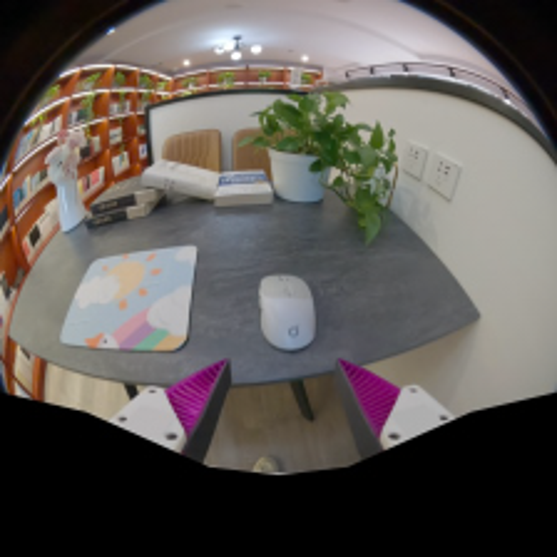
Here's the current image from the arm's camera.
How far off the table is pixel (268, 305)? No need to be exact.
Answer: 3 cm
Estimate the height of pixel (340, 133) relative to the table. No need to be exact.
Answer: 19 cm
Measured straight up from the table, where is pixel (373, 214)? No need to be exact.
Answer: 6 cm
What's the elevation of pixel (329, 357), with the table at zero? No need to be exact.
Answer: 0 cm
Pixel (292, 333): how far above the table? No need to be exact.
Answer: 2 cm
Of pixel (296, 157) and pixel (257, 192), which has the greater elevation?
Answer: pixel (296, 157)
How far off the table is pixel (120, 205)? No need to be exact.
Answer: 4 cm
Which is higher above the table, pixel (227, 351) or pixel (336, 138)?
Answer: pixel (336, 138)
